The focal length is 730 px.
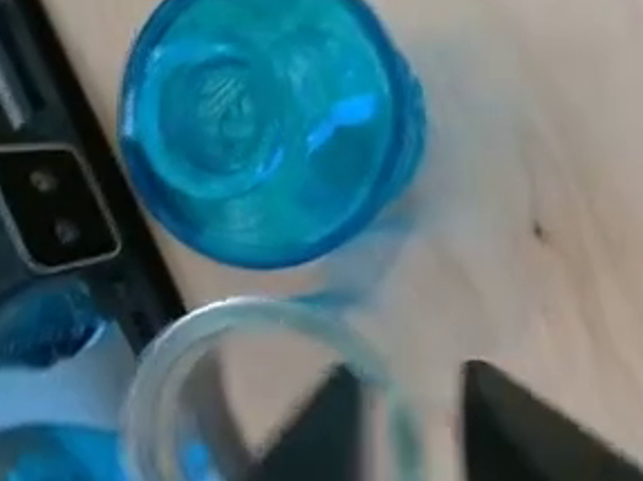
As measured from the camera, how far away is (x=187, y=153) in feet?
0.526

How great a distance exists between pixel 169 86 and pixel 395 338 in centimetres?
12.3

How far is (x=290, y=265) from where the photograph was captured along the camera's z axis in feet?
0.545

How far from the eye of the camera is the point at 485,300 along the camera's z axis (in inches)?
9.26

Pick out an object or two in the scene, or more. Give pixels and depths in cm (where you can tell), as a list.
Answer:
- teal vase [267,106]: 15.8 cm
- clear vase [175,399]

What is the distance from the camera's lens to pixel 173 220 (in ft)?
0.556

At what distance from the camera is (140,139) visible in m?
0.163

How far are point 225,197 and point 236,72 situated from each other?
0.090 ft

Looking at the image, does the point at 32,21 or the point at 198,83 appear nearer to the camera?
the point at 198,83

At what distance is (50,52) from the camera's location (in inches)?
10.90

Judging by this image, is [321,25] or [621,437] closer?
[321,25]

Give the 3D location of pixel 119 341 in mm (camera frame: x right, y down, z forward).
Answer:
(-77, 39, 283)

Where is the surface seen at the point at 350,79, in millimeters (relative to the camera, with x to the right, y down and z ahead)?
(6, -34, 156)

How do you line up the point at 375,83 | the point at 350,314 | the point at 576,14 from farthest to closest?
the point at 350,314 → the point at 576,14 → the point at 375,83

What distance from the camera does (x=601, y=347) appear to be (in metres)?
0.225

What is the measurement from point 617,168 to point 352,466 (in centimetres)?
17.4

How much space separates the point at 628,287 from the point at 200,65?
14.4 centimetres

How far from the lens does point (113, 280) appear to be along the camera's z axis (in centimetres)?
26.9
